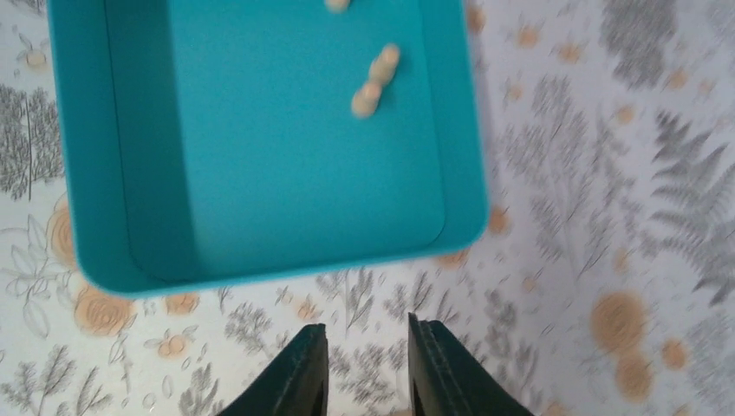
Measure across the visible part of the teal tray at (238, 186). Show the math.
Actual size ≈ 19.5 cm
Opposite edges: (63, 152), (474, 106)
Apparent size = sqrt((474 - 63)^2 + (152 - 106)^2) = 414 px
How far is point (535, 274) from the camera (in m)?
0.253
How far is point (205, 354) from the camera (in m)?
0.208
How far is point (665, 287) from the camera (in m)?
0.275
